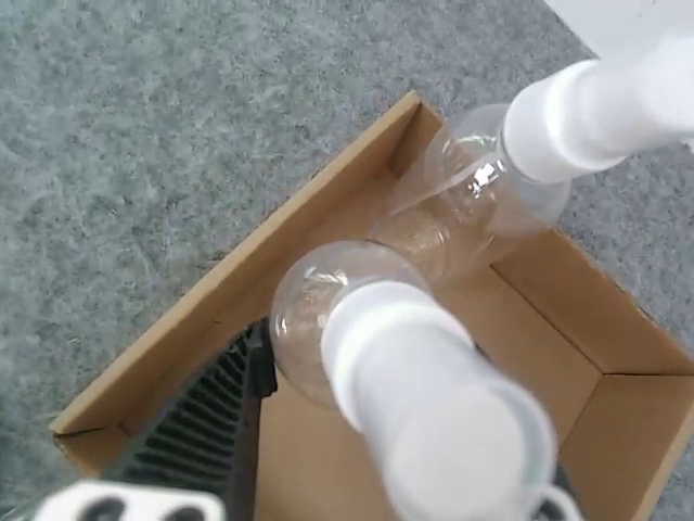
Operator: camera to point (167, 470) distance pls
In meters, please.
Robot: 0.080
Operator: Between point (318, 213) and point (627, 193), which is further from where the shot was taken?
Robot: point (627, 193)
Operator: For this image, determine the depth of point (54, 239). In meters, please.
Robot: 0.219
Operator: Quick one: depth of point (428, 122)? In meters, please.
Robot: 0.226
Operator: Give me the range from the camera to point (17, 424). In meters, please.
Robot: 0.204
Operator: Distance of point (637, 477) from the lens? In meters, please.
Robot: 0.210
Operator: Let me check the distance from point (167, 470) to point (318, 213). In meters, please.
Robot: 0.161
